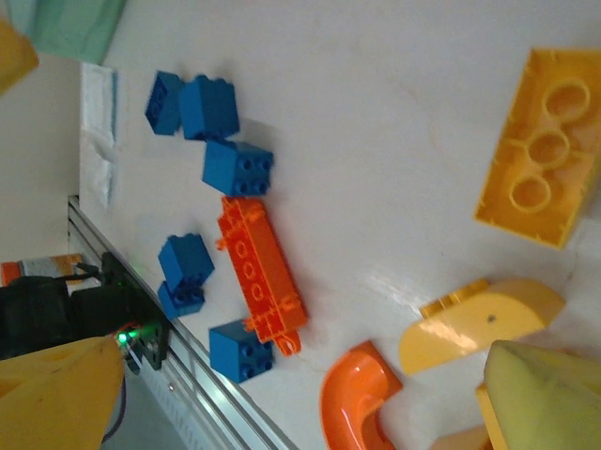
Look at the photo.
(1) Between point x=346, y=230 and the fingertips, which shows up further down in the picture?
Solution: In the picture, the fingertips appear further down.
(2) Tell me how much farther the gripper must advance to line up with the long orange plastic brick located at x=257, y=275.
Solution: It's 0.140 meters.
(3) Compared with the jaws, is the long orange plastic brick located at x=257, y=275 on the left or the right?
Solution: left
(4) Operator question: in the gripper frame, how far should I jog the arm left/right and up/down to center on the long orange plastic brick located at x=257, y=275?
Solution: Move the gripper 0.031 meters left and 0.071 meters down.
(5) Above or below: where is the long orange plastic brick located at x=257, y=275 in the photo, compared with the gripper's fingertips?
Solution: The long orange plastic brick located at x=257, y=275 appears above the gripper's fingertips in the photo.
